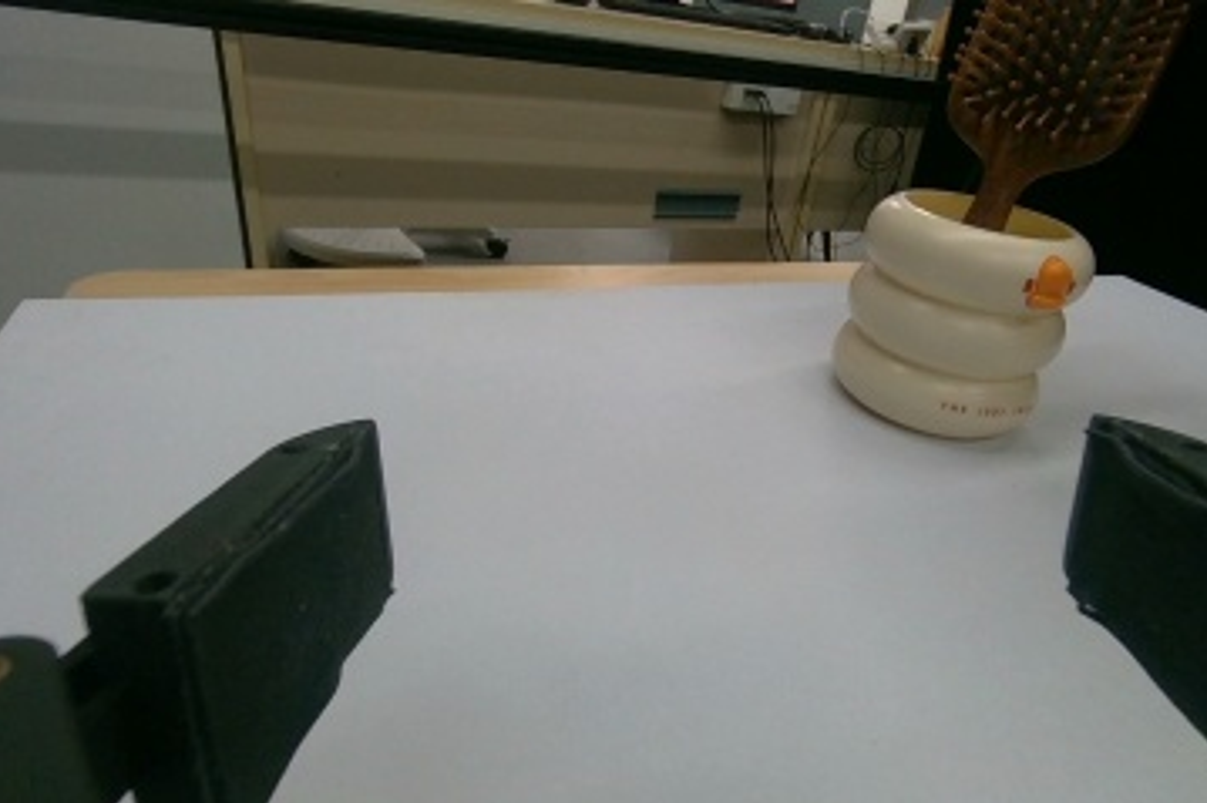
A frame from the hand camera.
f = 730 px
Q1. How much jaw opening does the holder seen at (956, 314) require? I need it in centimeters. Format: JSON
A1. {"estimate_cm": 9.6}

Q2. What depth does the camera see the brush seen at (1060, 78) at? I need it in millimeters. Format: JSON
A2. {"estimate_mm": 317}

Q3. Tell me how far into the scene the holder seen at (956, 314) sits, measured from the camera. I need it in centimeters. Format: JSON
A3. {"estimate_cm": 32.0}

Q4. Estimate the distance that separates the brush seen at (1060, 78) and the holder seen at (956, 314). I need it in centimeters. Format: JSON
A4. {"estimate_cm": 11.3}

